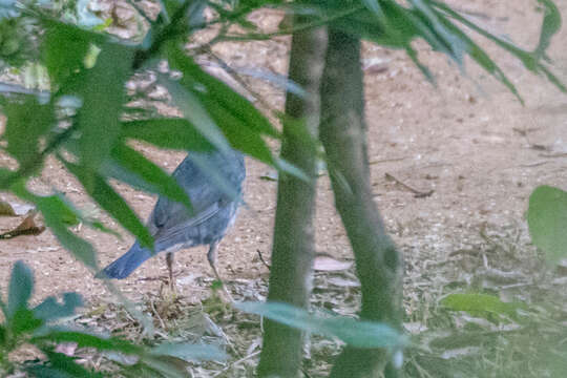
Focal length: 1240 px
Operator: The dry stick @ (410,188) — real length? (Unit: meters)
Robot: 0.06 m.
Operator: Camera distance of the bird @ (195,221)? (Unit: meters)
Robot: 1.35 m.
